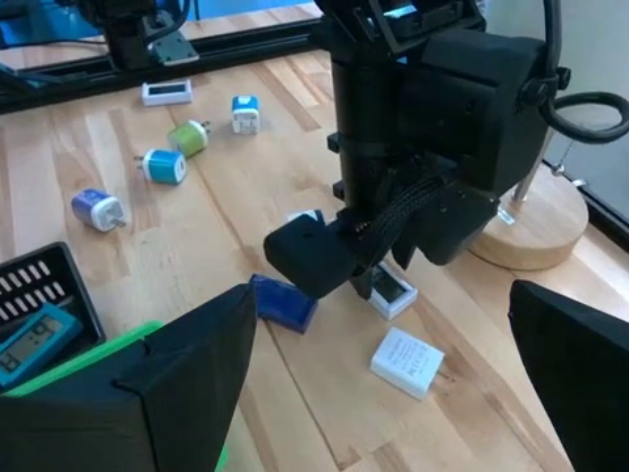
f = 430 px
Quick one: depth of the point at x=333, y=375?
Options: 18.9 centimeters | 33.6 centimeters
33.6 centimeters
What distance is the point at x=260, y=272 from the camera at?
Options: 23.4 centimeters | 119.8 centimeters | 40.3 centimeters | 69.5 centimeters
40.3 centimeters
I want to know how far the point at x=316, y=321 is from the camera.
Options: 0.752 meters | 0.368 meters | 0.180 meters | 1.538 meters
0.368 meters
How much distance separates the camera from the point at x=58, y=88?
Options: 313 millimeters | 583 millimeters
583 millimeters
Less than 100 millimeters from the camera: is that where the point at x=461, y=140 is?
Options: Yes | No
No
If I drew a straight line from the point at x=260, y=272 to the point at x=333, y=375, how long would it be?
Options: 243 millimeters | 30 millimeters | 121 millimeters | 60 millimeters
121 millimeters
